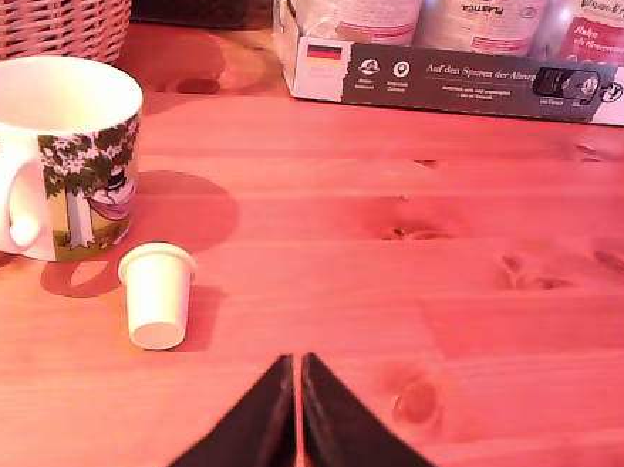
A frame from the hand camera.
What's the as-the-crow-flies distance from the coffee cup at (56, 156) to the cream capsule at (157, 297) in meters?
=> 0.08 m
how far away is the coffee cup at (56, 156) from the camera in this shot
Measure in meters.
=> 0.28 m
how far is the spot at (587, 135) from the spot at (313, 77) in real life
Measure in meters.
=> 0.24 m
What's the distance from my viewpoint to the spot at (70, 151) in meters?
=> 0.28 m
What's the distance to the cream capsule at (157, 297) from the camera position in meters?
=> 0.28 m
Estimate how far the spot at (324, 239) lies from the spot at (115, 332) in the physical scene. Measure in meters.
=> 0.14 m
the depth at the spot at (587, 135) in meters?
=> 0.56 m
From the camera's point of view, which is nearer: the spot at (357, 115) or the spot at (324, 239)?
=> The spot at (324, 239)
